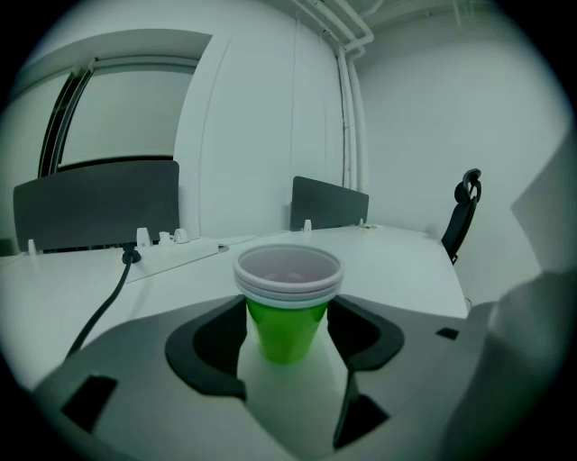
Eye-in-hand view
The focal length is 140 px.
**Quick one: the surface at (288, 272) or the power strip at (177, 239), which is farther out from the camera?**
The power strip at (177, 239) lies farther out.

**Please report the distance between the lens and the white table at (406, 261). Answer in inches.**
The camera is 11.6 in from the white table at (406, 261).

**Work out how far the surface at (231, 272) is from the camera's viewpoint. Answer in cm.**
It's roughly 23.2 cm from the lens.

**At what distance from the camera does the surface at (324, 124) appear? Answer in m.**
The depth is 0.798 m.

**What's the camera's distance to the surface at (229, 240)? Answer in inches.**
The depth is 16.9 in.

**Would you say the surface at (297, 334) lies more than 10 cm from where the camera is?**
no

